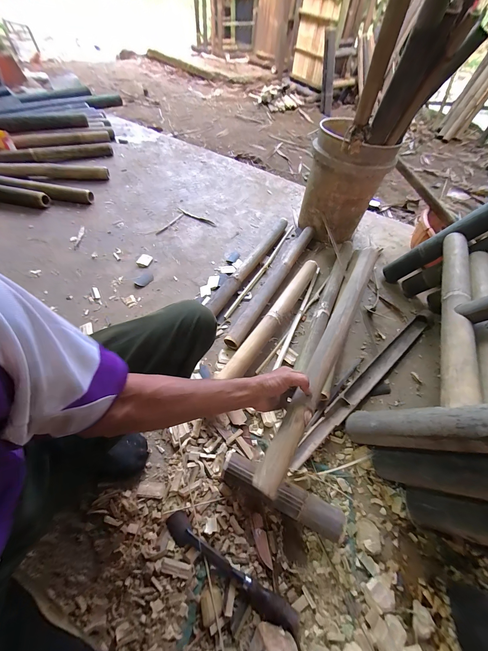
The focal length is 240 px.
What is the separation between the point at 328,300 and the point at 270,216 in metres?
0.58

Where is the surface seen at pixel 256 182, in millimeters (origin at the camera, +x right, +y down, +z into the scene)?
(64, -760, 1300)

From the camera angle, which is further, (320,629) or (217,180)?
(217,180)

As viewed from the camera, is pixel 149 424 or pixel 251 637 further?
pixel 251 637

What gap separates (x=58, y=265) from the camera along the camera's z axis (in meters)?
0.88

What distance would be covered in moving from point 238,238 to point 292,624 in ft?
3.57

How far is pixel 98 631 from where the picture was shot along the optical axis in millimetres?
411

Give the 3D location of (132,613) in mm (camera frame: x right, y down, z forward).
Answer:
(-194, 503, 428)

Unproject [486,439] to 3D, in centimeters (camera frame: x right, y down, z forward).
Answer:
(37.0, 17.4, 37.4)

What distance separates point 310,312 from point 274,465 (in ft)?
1.77

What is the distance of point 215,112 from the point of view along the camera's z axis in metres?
2.18

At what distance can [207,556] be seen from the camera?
1.546 feet

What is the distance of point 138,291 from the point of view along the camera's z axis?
33.24 inches

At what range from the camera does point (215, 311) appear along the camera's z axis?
2.537 feet

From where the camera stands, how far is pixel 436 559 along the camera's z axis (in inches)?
19.28

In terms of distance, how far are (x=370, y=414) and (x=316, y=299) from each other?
0.42 meters

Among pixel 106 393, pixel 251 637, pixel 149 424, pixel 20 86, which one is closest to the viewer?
pixel 106 393

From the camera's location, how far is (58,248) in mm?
929

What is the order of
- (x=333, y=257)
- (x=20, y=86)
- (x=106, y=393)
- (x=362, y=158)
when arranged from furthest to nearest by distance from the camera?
(x=20, y=86) > (x=333, y=257) > (x=362, y=158) > (x=106, y=393)

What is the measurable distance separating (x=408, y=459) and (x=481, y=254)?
597mm

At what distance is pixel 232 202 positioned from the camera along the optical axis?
3.982 ft

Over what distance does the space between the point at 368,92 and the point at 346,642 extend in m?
1.19

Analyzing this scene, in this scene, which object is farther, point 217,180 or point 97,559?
point 217,180
